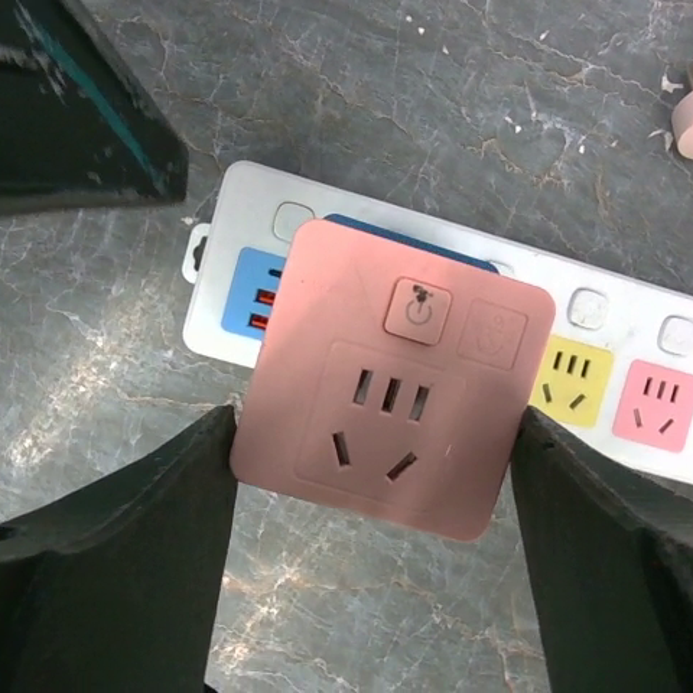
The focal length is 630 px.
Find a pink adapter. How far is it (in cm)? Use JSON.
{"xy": [404, 342], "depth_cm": 13.3}
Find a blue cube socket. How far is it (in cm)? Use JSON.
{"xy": [260, 266], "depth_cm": 24.5}
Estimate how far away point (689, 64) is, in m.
0.288
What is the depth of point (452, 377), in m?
0.134
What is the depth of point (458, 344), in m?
0.134
